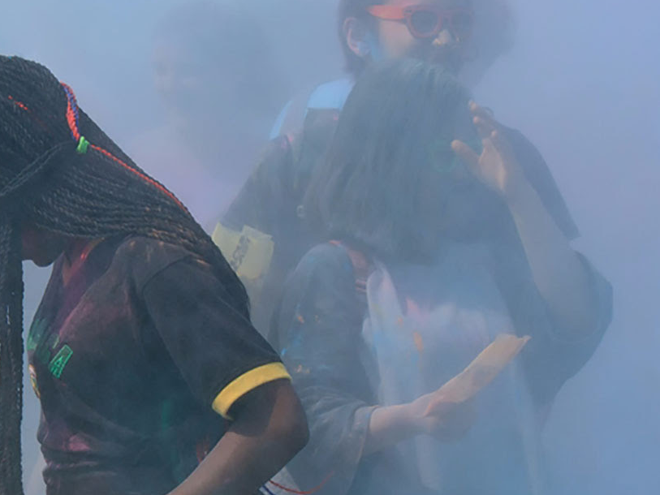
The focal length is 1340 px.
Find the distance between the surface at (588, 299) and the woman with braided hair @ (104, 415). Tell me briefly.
The distance is about 0.72 m.
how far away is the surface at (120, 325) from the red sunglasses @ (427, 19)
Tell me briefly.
~0.68 m
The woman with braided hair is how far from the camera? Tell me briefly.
About 1.52 m.
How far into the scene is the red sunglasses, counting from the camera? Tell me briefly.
It's about 1.86 m away.
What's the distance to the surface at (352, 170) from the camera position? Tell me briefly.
Maybe 1.85 m.
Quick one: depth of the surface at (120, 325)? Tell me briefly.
I'd say 1.49 m.
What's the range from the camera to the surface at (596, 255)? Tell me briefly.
The surface at (596, 255) sits about 1.84 m away.
